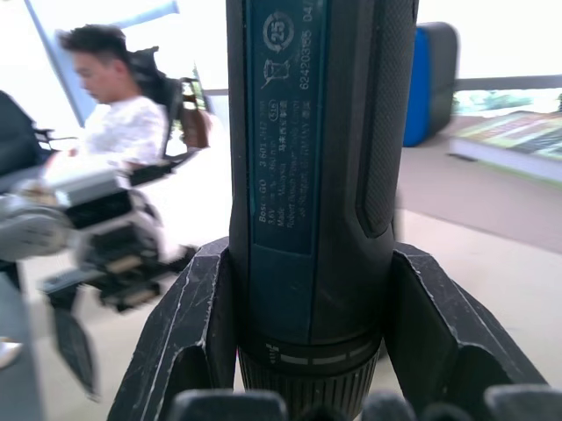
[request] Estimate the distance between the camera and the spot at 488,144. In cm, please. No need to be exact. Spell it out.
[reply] Forty-eight centimetres
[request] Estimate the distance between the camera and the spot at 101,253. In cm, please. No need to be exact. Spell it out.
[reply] Twenty-three centimetres
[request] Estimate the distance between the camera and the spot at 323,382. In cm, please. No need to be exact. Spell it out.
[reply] Eight centimetres
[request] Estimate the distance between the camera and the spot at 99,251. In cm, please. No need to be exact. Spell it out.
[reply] Twenty-three centimetres
